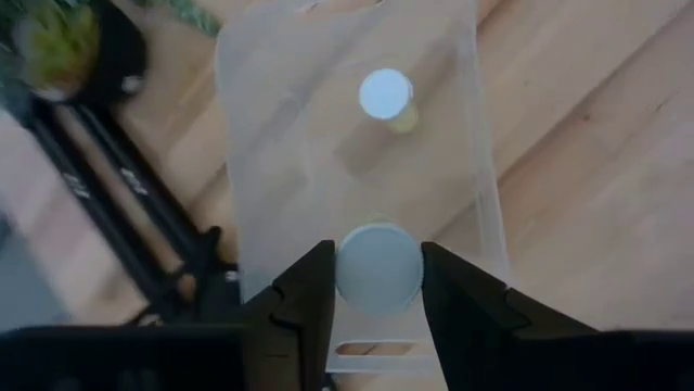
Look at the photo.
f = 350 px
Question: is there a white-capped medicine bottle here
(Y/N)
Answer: Y

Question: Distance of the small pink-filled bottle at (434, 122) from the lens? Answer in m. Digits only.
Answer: Not in view

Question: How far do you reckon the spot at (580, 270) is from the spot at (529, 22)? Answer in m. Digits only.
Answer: 0.162

